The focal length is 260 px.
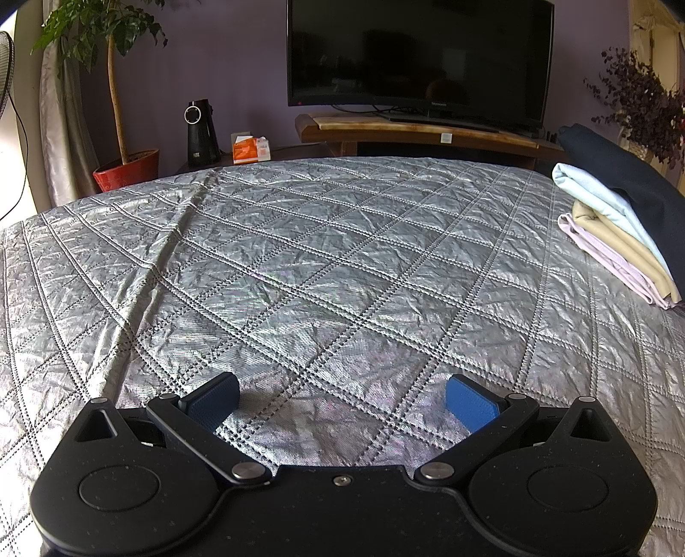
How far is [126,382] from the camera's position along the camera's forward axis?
0.396 ft

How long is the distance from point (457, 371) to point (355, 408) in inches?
2.27

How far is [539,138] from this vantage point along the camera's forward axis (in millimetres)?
783

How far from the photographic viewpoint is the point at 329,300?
6.88 inches

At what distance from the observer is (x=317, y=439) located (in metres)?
0.111

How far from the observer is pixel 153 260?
0.206 metres

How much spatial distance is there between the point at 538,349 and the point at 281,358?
15.5 cm

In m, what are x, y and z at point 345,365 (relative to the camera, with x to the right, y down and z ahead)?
(0.001, 0.037, 0.140)

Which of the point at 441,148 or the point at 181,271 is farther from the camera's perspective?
the point at 441,148

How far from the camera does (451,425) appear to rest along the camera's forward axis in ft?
0.373

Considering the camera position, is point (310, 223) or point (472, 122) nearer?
point (310, 223)

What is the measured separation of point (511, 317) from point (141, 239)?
35.0 centimetres

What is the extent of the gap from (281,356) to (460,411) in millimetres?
94

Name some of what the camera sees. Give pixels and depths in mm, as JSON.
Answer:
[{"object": "silver quilted cover", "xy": [299, 265], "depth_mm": 202}]

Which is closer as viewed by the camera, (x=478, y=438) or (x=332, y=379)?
(x=478, y=438)

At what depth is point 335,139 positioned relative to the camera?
2.210ft

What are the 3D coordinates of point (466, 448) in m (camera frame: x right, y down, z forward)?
(0.033, 0.041, 0.060)

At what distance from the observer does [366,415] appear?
4.70 inches
